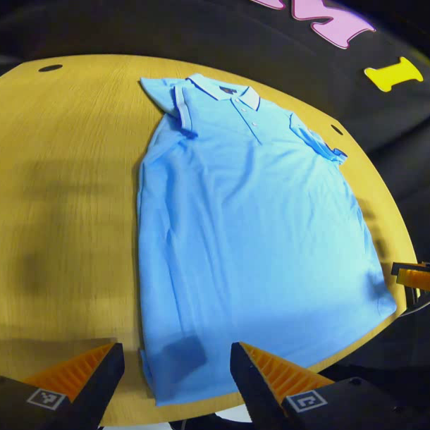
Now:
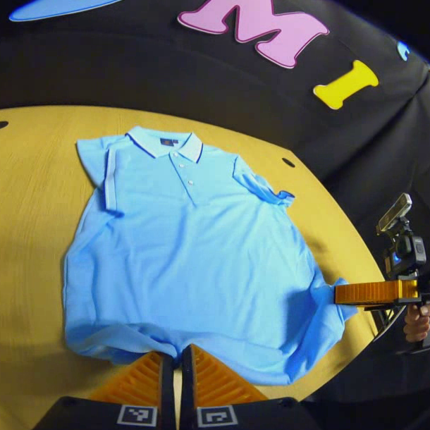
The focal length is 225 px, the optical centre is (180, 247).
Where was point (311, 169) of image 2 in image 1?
[357, 141]
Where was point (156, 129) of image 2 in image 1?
[215, 79]
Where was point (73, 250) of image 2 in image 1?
[148, 159]
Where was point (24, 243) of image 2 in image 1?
[91, 152]
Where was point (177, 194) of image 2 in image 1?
[242, 131]
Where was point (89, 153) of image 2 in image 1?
[153, 87]
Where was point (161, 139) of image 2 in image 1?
[221, 87]
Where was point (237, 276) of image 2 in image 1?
[301, 211]
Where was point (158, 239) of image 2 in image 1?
[229, 163]
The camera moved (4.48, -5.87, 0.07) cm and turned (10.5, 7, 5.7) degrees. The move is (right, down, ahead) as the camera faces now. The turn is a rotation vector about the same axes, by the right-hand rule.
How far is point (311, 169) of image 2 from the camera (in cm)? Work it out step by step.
In image 1: (357, 141)
Lens distortion: too large to triangulate
Estimated depth ≈ 76.4 cm
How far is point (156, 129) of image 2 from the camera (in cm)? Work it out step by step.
In image 1: (215, 79)
Lens distortion: too large to triangulate
Estimated depth ≈ 46.3 cm
